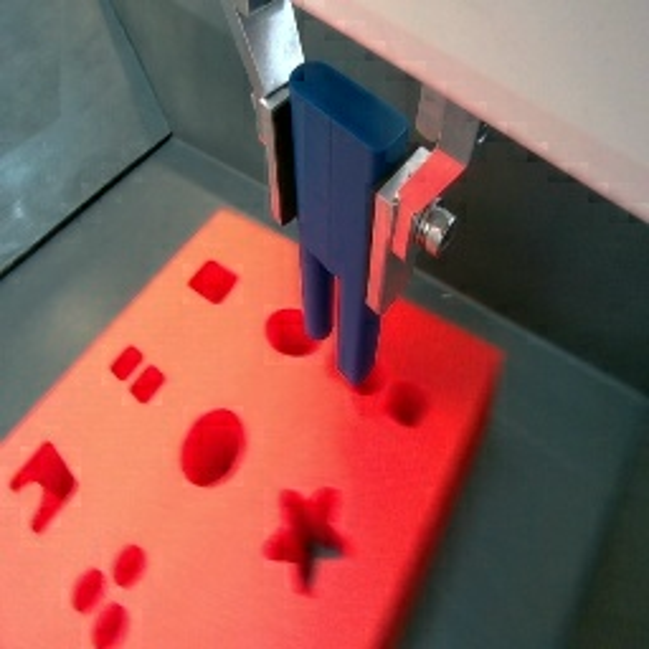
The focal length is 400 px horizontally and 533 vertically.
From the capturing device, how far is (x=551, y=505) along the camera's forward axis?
21.2 cm

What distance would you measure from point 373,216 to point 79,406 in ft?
0.713

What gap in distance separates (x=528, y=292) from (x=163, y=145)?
1.483 feet

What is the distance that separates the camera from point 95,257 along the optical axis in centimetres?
41.7

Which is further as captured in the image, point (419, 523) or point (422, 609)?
point (422, 609)

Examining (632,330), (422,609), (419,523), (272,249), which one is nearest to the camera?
(419,523)

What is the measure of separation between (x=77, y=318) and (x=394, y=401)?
31.4cm

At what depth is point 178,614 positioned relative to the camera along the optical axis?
0.568ft

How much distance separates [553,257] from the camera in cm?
23.9

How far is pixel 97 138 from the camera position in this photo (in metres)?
0.482

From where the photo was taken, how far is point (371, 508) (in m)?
0.181

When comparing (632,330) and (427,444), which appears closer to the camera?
(427,444)

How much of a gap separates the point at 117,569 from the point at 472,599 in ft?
0.578

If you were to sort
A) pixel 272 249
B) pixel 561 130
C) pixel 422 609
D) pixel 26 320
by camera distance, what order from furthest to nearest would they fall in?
pixel 26 320
pixel 272 249
pixel 422 609
pixel 561 130

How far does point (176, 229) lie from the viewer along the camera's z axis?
412 millimetres

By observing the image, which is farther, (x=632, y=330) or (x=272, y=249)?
(x=272, y=249)

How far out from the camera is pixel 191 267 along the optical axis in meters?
0.294

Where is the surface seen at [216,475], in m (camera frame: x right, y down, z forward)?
(-0.060, 0.068, 0.236)

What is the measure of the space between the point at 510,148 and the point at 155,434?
242 mm

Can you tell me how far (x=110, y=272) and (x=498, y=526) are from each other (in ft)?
1.242

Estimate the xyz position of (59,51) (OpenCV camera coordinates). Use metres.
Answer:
(-0.317, -0.251, 0.482)

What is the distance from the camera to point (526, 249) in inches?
9.86

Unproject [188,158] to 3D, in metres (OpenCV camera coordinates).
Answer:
(-0.157, -0.152, 0.483)
